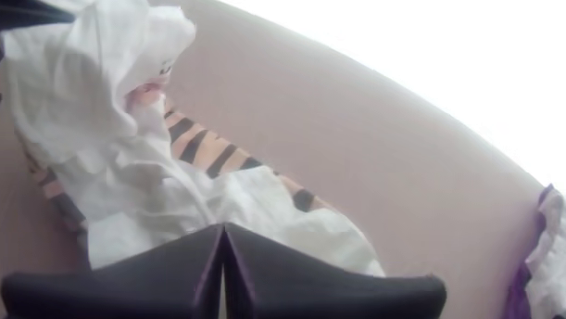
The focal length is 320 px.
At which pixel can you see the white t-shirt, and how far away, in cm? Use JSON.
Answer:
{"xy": [152, 186], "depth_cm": 23.5}

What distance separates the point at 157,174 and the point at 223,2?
1.464 feet

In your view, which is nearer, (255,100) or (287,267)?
(287,267)

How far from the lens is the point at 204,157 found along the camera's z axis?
0.335 metres

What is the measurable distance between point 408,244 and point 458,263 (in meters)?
0.064

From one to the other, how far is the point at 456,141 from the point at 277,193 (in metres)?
0.264

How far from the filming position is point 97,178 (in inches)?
8.42

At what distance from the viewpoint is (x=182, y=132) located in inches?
13.86

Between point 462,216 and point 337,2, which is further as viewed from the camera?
point 337,2

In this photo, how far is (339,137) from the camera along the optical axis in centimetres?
36.5

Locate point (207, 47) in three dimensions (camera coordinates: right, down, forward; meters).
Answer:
(-0.112, -0.171, 0.456)

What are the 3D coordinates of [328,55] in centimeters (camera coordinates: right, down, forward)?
(7.2, -15.5, 46.1)

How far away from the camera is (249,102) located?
15.29 inches

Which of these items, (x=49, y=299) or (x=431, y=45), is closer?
(x=49, y=299)

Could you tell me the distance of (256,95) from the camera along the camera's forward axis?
0.398 metres

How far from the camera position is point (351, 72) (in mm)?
440

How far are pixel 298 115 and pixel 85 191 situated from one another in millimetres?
254

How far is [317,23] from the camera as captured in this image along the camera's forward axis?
1.714 feet
